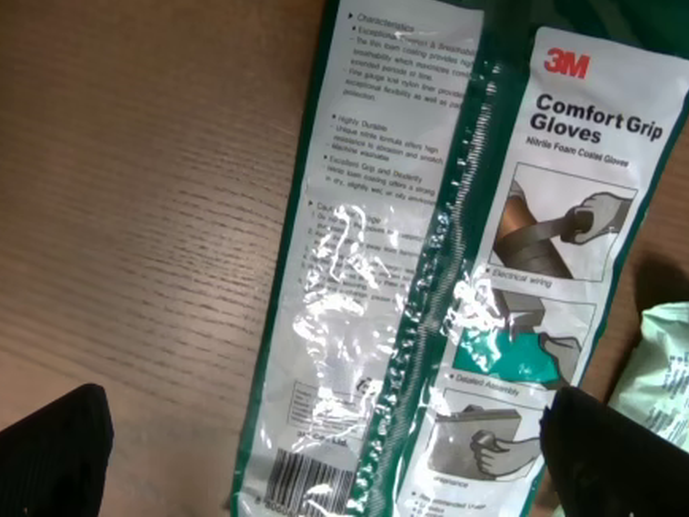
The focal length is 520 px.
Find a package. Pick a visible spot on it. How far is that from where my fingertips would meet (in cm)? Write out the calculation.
Where the fingertips would meet: pixel (318, 414), depth ≈ 9.5 cm
Package: pixel (515, 59), depth ≈ 17.8 cm
Ahead = object depth - fingertip depth = 17.8 - 9.5 = 8.3 cm
Right of the fingertips ≈ 6.7 cm
Down from the fingertips ≈ -9.4 cm
Straight-line distance = √(ahead² + right² + down²) = √(8.3² + 6.7² + (-9.4)²) = 14.2 cm
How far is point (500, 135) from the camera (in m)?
0.183
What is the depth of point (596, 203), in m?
0.189
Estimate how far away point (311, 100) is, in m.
0.189
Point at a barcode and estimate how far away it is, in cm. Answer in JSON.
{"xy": [310, 486], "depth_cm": 22.8}
